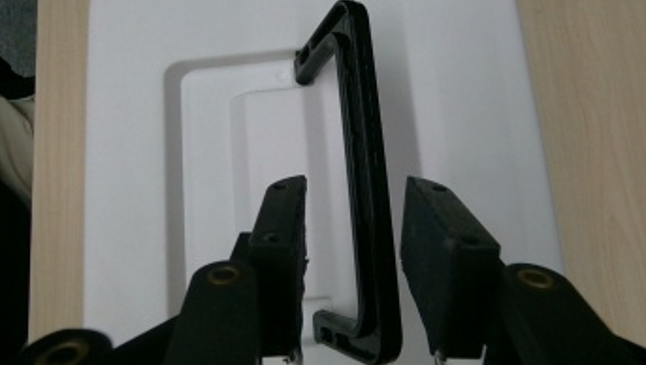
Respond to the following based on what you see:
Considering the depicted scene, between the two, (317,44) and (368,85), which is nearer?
(368,85)

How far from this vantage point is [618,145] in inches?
11.63

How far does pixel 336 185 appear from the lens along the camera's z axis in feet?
0.50

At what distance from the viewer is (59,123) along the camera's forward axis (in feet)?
1.02

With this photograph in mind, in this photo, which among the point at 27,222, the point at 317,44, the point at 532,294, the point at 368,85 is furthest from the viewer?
the point at 27,222

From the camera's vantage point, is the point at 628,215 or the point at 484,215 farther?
the point at 628,215

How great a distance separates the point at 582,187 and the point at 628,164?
0.121ft

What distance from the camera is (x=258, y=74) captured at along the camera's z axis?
163mm

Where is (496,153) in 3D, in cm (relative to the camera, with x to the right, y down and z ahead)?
(6.3, -1.1, 15.0)

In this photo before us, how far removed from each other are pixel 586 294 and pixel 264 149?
0.26 meters

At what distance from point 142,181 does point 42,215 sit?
20.4 centimetres

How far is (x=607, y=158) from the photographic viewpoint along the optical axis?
0.966ft

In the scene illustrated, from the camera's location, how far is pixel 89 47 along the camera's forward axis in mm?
164

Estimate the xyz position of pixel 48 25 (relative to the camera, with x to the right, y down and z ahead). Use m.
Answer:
(-0.223, -0.128, 0.323)

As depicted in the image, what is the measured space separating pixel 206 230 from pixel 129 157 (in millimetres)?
42

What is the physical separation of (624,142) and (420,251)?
289 millimetres

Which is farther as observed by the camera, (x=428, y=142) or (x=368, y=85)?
(x=428, y=142)

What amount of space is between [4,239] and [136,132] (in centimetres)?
27.3

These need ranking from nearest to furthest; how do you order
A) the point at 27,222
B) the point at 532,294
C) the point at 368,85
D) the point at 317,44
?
the point at 532,294, the point at 368,85, the point at 317,44, the point at 27,222

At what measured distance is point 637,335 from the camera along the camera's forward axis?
0.914 feet

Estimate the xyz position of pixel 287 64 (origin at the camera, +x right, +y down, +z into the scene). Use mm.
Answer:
(-14, -47, 163)

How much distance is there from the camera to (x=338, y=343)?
0.13m

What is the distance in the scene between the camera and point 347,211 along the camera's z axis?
14.9 centimetres
